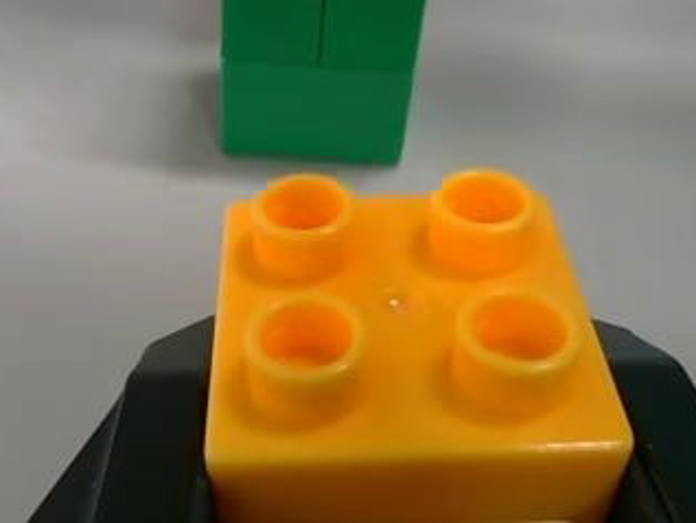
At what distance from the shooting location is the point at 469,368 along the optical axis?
6.6 centimetres

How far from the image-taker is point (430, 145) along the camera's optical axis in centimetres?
15.6

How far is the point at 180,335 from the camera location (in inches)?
3.42

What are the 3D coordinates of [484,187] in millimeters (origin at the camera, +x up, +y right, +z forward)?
(7, 13, 82)

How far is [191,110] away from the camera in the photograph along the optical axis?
0.512 ft

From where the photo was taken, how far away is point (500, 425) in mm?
65

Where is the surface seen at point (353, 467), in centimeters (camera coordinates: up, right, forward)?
(-1.5, 0.0, 6.3)

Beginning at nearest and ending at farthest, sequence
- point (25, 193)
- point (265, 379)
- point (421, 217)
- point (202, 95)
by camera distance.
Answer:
point (265, 379), point (421, 217), point (25, 193), point (202, 95)

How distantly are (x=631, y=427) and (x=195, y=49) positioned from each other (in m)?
0.127

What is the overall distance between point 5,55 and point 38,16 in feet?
0.055

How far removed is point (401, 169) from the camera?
151 mm

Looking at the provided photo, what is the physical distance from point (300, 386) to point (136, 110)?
0.340ft

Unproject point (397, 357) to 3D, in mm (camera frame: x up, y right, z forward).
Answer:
(-8, 4, 70)

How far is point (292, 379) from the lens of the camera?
6.3 centimetres

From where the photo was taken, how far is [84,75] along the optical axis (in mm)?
160

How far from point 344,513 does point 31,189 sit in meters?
0.090

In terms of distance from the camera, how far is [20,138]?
0.144 metres

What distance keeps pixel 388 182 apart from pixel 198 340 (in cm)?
6.9

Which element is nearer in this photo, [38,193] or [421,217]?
[421,217]

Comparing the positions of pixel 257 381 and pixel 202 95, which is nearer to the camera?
pixel 257 381

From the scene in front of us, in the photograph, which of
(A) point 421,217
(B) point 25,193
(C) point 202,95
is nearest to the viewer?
(A) point 421,217

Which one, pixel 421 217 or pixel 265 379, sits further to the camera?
pixel 421 217
